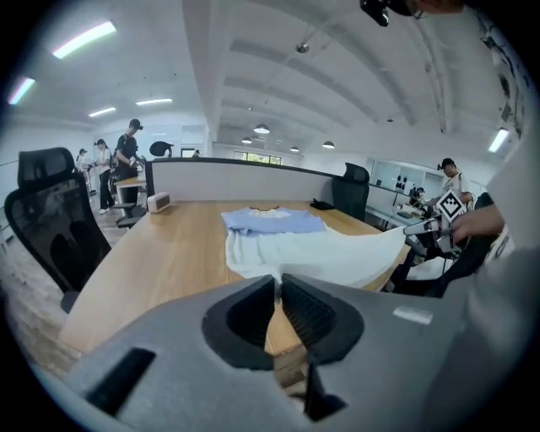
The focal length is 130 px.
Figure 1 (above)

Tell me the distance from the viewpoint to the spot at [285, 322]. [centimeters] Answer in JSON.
{"answer_cm": 18}
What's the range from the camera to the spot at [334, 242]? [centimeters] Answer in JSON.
{"answer_cm": 44}
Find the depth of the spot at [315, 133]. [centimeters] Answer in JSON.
{"answer_cm": 602}
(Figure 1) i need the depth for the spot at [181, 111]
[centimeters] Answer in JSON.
{"answer_cm": 316}
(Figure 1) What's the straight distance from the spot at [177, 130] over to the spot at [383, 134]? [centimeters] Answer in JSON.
{"answer_cm": 799}
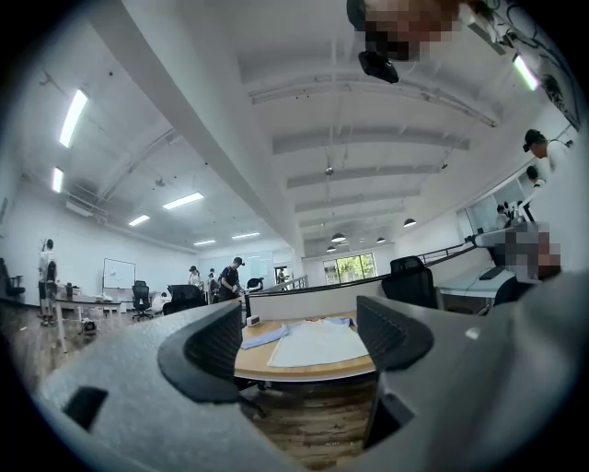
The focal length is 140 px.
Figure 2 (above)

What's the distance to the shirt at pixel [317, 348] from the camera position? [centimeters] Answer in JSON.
{"answer_cm": 62}
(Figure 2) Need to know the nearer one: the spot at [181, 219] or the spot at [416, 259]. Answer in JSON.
{"answer": "spot at [416, 259]"}
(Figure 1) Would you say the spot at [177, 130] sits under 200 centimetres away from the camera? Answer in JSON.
{"answer": false}
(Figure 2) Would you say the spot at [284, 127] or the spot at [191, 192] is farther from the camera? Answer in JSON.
{"answer": "spot at [191, 192]"}
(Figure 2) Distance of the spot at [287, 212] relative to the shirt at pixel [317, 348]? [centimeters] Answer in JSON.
{"answer_cm": 376}
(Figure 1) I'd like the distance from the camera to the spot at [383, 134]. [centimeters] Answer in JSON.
{"answer_cm": 377}
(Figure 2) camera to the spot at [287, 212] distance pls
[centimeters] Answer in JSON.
{"answer_cm": 413}
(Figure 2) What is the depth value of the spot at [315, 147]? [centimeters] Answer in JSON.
{"answer_cm": 257}
